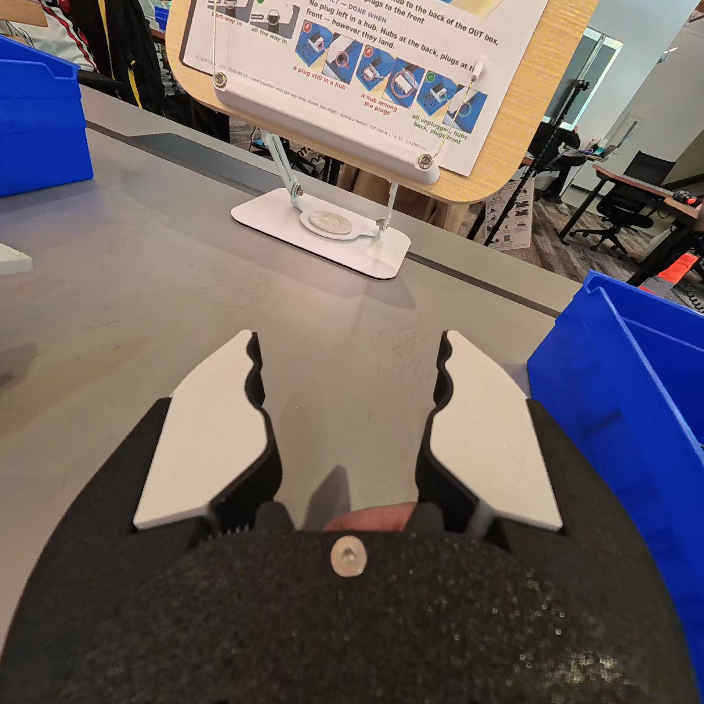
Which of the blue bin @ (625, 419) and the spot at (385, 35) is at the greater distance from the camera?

The spot at (385, 35)

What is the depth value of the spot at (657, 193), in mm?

2896 millimetres

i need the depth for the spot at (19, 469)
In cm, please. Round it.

14 centimetres

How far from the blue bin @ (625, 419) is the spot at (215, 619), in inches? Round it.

8 inches

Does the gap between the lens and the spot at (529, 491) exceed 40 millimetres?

Yes

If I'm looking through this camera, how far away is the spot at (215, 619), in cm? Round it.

4 centimetres

